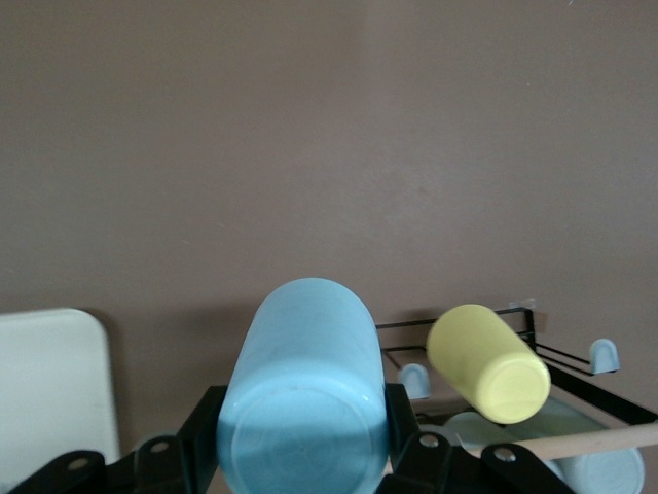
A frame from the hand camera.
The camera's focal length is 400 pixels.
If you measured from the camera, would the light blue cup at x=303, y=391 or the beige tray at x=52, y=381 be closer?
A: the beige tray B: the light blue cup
B

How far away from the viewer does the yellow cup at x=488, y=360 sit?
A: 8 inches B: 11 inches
B

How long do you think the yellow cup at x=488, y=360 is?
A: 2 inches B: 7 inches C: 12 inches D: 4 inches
D

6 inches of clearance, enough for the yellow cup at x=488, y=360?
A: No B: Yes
B

